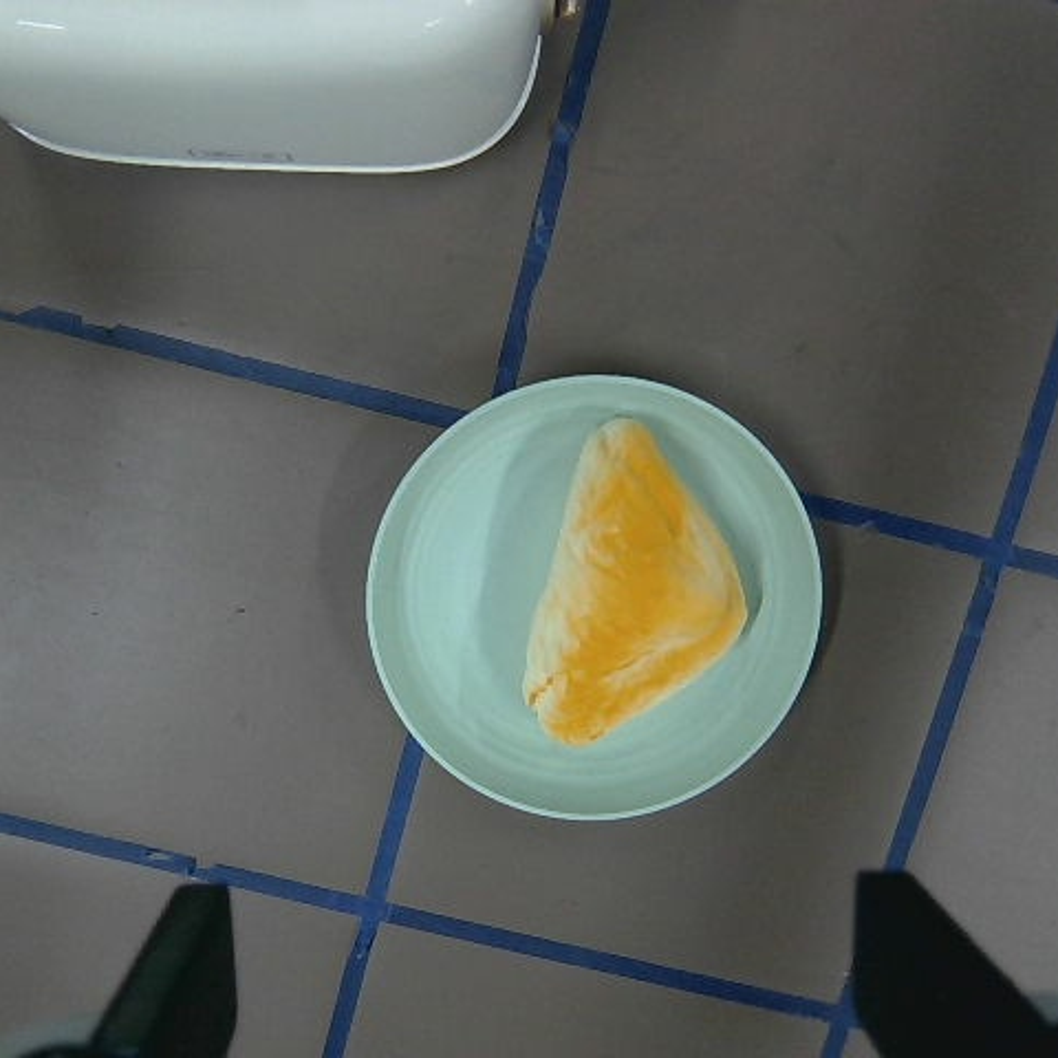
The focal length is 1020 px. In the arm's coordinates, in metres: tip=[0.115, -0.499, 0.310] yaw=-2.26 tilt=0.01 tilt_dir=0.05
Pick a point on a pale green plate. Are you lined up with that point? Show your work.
Pale green plate: at (459, 596)
Spot straight below the gripper: (496, 600)
Error right in the picture ≈ -0.018 m
Error up in the picture ≈ 0.002 m
Picture right, in the arm's axes = (cos(yaw), sin(yaw)) = (cos(-2.26), sin(-2.26)) = (-0.636, -0.772)
Picture up, in the arm's axes = (-sin(yaw), cos(yaw)) = (0.772, -0.636)
Move = error right * picture right + error up * picture up = -0.018 * (-0.636, -0.772) + 0.002 * (0.772, -0.636) = (0.013, 0.013) m
Goal = tip + move = (0.115, -0.499) + (0.013, 0.013) = (0.128, -0.486) m
Distance to move = sqrt(0.013^2 + 0.013^2) = 0.018 m
Lined up (within 0.02 m)? 0.018 < 0.02, so yes
